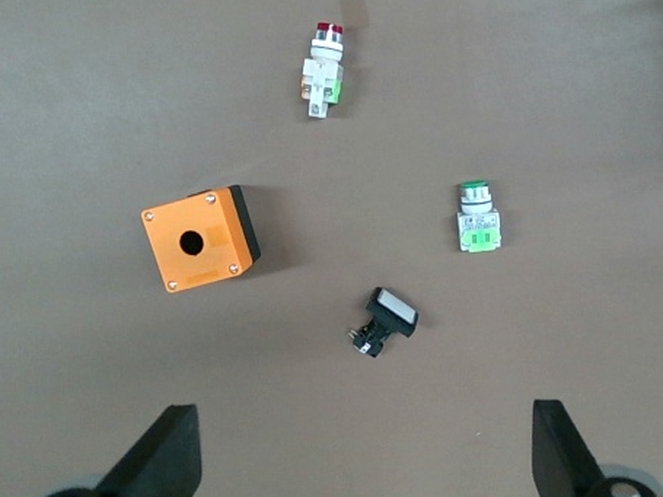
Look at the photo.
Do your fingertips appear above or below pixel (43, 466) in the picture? above
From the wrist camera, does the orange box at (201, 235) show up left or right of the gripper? left
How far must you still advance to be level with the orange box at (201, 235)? 32.6 centimeters
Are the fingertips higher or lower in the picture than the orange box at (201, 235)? lower
